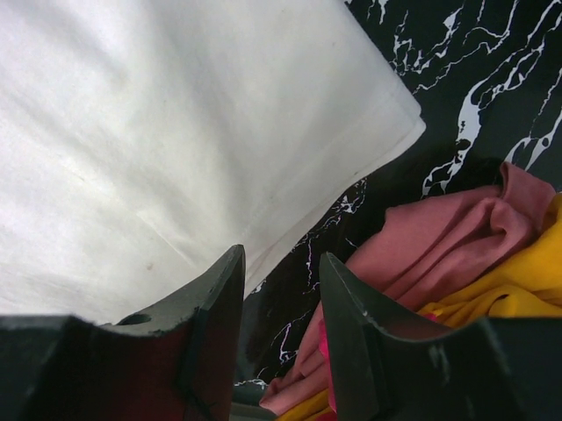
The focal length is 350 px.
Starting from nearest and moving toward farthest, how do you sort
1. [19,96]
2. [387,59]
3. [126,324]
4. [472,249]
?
[126,324]
[19,96]
[387,59]
[472,249]

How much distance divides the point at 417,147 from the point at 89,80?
0.523 ft

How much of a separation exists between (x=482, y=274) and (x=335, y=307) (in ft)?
0.406

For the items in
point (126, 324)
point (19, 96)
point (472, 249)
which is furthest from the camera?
point (472, 249)

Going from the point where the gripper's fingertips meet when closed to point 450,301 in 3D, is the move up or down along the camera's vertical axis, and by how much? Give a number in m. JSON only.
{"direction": "down", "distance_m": 0.029}

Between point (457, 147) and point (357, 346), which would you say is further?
point (457, 147)

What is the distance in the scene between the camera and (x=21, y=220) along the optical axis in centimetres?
14.9

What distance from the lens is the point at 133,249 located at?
0.169 m

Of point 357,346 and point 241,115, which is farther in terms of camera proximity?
point 241,115

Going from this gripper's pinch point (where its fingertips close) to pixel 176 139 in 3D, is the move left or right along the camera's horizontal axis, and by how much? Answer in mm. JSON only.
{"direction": "left", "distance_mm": 44}

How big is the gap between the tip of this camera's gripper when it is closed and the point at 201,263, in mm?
48

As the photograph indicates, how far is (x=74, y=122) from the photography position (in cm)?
13.3

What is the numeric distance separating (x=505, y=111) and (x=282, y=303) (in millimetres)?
173

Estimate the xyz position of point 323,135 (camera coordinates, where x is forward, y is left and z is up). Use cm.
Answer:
(15.9, -1.8, 3.6)

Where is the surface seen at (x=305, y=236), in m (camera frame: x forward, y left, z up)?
(0.200, -0.012, -0.013)

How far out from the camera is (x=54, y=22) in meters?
0.116

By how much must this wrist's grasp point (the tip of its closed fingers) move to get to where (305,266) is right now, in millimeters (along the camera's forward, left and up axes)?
(62, -14, -12)

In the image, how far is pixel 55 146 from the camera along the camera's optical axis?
0.446ft

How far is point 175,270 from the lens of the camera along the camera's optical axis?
182mm

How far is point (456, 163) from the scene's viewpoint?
0.202 meters

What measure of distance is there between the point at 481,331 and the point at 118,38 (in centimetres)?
14.1

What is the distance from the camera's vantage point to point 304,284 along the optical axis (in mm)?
218

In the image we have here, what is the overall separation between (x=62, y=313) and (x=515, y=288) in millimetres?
228

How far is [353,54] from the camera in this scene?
144 millimetres

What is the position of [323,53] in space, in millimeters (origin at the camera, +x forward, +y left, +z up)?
(143, -16, 68)

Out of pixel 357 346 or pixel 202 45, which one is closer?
pixel 357 346

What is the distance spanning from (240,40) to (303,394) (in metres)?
0.214
